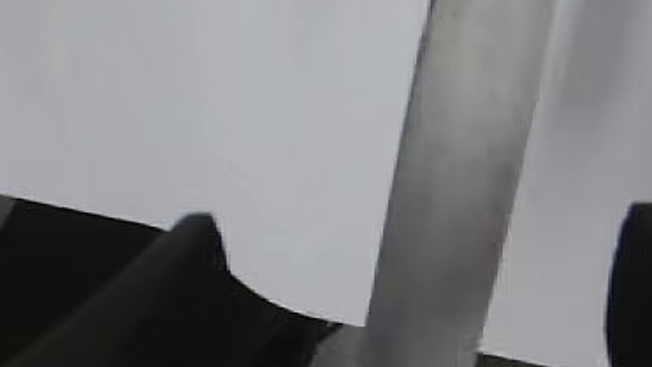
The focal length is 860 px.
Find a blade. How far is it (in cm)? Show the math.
Pixel: (480, 97)
Edges: (425, 31), (543, 56)
Span in pixels = √((543 − 425)² + (56 − 31)²) = 121 px
True span ≈ 1.8 cm
Distance from the camera = focal length × true span / span in pixels = 860 × 1.8 / 121 = 12.8 cm
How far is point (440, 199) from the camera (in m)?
0.126
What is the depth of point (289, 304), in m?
0.314
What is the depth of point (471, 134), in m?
0.124
